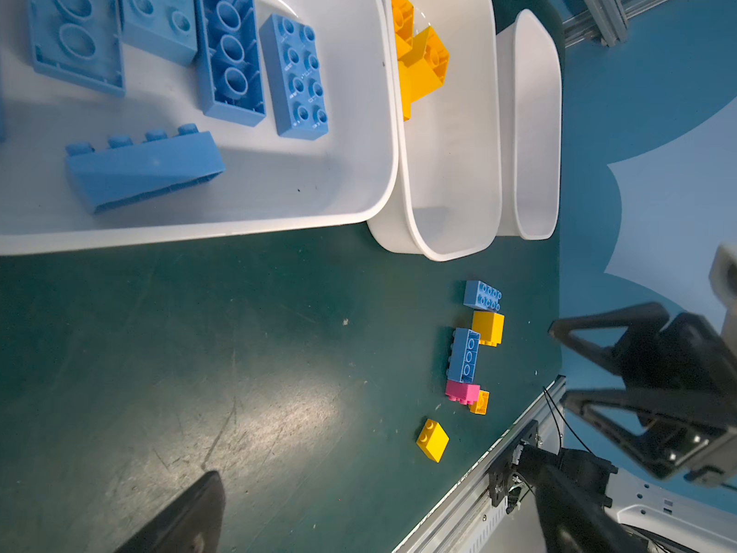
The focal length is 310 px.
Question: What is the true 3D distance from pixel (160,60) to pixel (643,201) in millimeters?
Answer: 766 millimeters

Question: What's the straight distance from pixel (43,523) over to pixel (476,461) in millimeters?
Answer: 476 millimeters

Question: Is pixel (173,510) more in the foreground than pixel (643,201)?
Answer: Yep

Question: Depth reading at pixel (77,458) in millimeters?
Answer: 163 millimeters

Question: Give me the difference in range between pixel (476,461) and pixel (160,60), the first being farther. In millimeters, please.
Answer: 271 millimeters

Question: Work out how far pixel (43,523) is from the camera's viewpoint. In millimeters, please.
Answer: 154 millimeters

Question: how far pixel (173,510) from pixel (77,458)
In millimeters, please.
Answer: 145 millimeters

